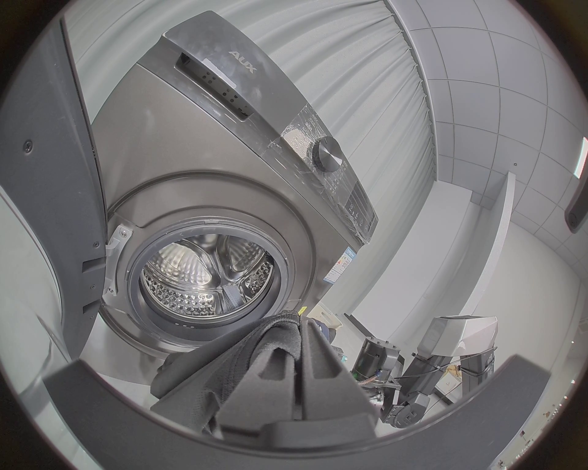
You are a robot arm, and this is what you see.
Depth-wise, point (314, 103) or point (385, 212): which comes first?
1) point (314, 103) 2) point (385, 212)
1)
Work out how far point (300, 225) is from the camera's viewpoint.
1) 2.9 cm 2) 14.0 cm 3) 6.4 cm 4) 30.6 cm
4)
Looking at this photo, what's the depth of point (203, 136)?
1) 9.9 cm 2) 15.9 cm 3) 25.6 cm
2)
